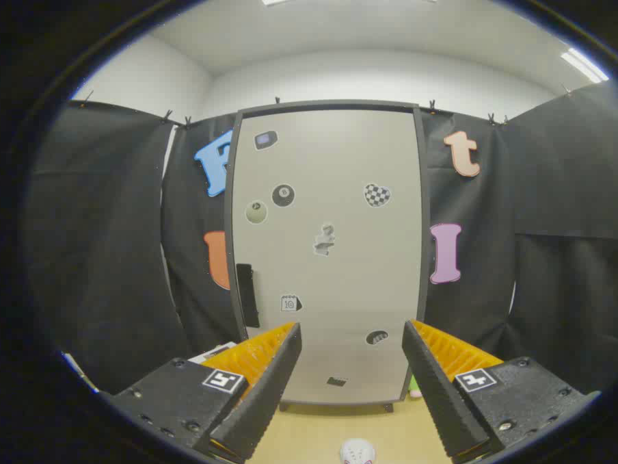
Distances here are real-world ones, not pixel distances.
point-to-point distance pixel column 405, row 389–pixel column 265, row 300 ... 432 mm
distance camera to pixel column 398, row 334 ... 377 mm
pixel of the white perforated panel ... white perforated panel not visible
